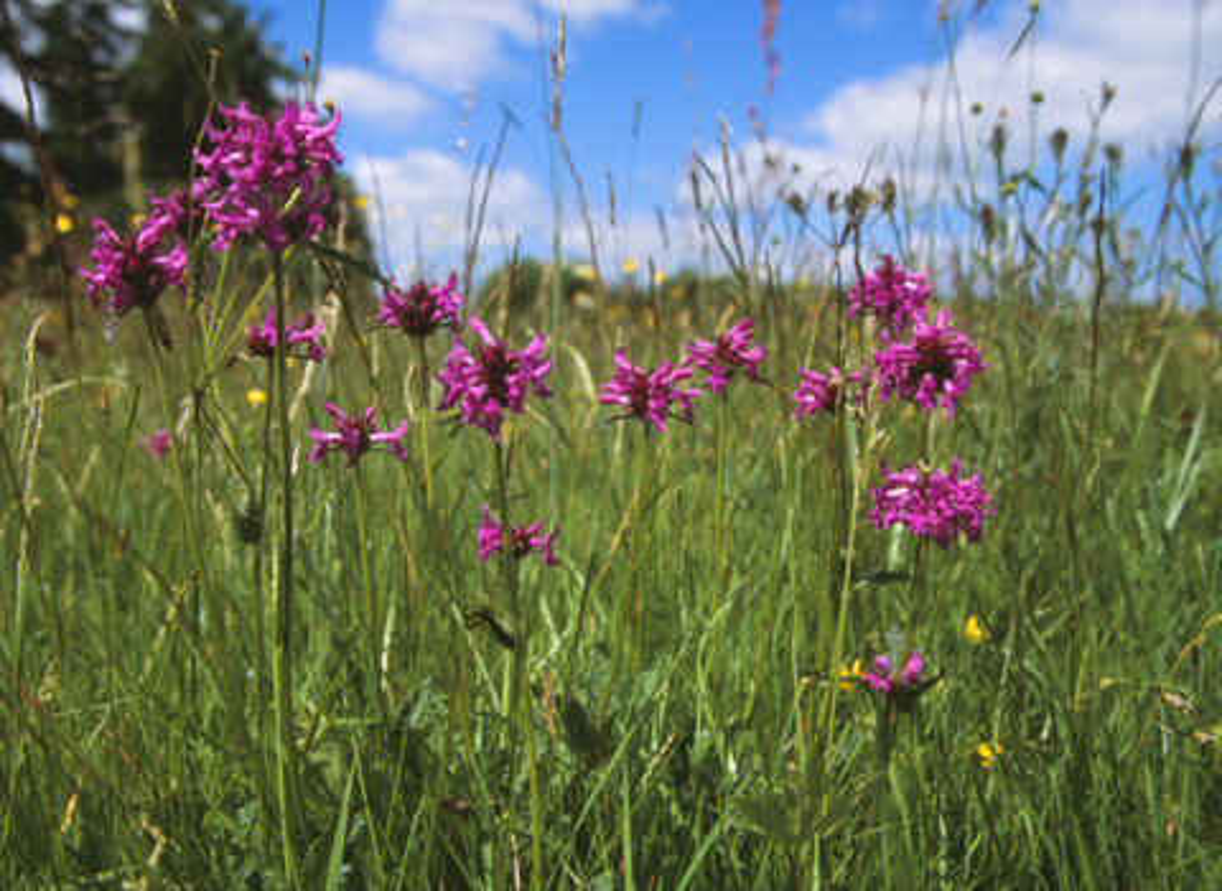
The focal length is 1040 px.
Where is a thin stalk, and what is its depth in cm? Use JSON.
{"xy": [283, 594], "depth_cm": 28.3}
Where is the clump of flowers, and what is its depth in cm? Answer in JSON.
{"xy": [268, 174], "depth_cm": 26.1}
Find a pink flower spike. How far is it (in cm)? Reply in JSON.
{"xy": [492, 380], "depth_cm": 31.0}
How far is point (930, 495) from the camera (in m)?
0.341
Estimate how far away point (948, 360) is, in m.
0.335
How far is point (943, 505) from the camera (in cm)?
33.7
